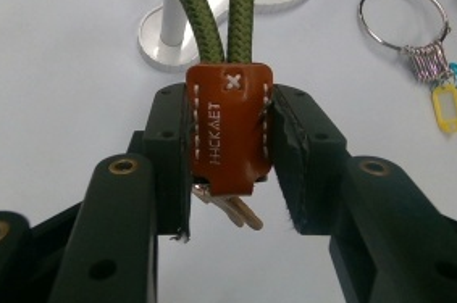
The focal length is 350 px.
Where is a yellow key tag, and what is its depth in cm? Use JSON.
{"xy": [444, 94], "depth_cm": 33.9}
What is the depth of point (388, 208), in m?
0.063
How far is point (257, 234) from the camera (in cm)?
28.9
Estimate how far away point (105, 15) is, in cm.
31.1
